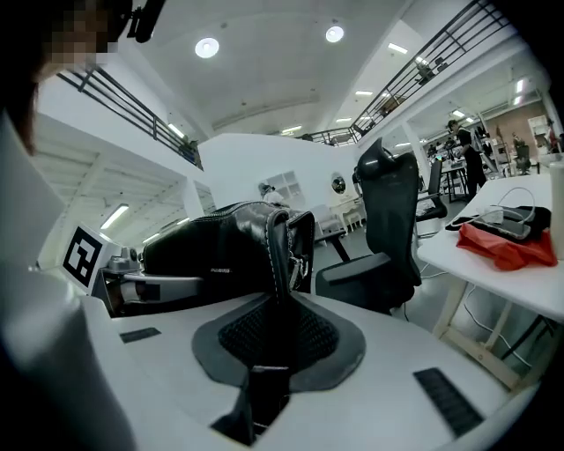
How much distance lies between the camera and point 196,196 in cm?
233.9

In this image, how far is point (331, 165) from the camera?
323.0cm

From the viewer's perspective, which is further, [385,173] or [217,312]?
[385,173]

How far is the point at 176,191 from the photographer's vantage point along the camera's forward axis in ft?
8.11

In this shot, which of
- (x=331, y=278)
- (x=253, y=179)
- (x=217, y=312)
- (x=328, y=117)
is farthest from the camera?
(x=328, y=117)

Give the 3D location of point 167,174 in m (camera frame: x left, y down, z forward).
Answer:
(2.013, -0.907, 1.809)

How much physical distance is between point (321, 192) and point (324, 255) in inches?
62.81

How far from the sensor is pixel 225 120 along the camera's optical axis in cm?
460.8

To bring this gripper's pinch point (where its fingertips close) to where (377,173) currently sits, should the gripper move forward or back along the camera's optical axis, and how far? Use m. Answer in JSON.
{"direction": "forward", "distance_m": 0.529}

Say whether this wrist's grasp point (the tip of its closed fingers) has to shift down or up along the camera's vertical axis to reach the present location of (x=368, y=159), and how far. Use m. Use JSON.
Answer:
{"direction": "up", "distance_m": 0.444}

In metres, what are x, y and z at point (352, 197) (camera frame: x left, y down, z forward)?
(-1.763, -0.745, 3.161)

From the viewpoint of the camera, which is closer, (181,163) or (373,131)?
(181,163)

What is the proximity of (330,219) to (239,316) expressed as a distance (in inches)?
130.78

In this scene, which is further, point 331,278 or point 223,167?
point 223,167

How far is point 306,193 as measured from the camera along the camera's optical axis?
309.5cm

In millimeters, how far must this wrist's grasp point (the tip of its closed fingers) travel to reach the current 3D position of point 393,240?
700

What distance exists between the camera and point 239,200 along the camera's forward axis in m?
3.01

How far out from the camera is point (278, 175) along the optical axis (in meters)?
3.02

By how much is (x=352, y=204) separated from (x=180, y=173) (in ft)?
12.16

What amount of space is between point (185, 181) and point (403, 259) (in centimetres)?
315.7

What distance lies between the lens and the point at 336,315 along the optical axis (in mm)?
68

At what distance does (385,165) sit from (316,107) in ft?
23.26

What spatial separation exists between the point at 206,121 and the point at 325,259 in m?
6.59

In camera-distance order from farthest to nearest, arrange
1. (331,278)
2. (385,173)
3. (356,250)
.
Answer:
(356,250)
(385,173)
(331,278)

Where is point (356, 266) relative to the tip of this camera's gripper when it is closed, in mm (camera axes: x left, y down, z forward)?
(-250, 79, 296)

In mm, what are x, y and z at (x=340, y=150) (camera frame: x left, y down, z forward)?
(-1624, -2176, 3311)

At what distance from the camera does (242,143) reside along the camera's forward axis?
9.802 ft
